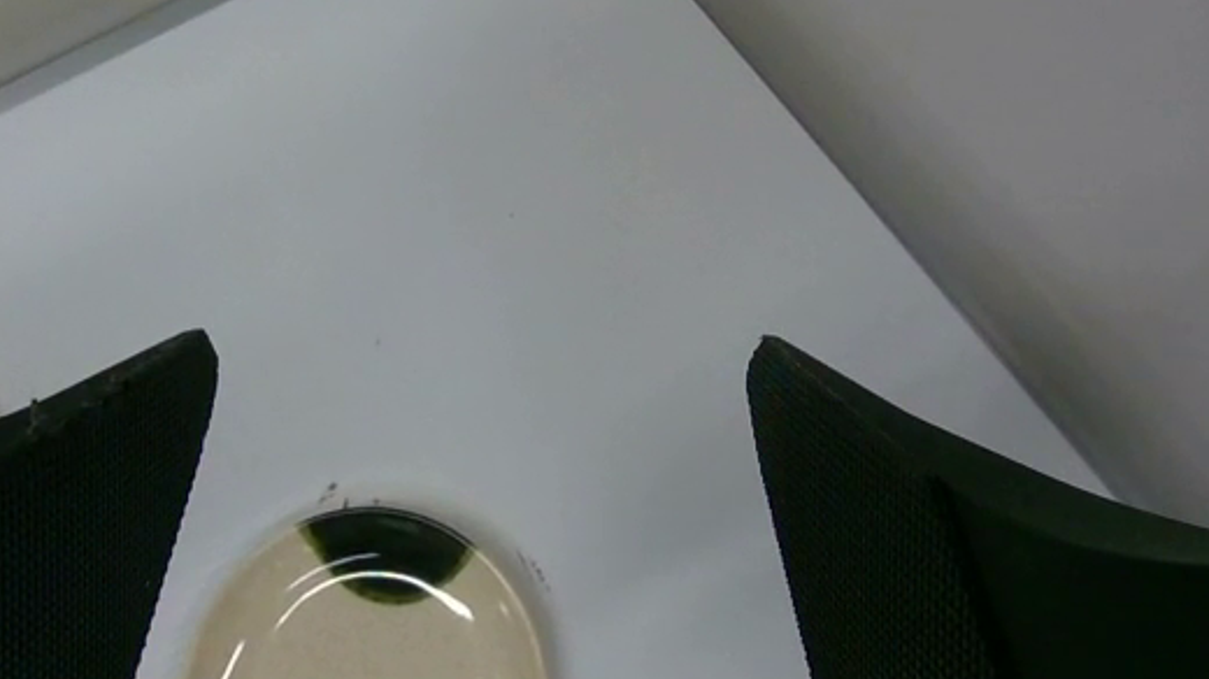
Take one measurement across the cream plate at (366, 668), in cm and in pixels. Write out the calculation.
Physical size: about 14.9 cm
Edge pixels: (194, 656), (540, 656)
Size in the image = 540 - 194 = 346 px
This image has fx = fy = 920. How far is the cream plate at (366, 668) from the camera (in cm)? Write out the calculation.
Distance = focal length * physical size / size in the image = 920 * 14.9 / 346 = 39.6 cm
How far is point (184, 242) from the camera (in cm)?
47.1
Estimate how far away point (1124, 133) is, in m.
0.331
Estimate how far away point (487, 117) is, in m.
0.490
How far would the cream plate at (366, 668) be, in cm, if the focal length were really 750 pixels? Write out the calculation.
Distance = focal length * physical size / size in the image = 750 * 14.9 / 346 = 32.3 cm
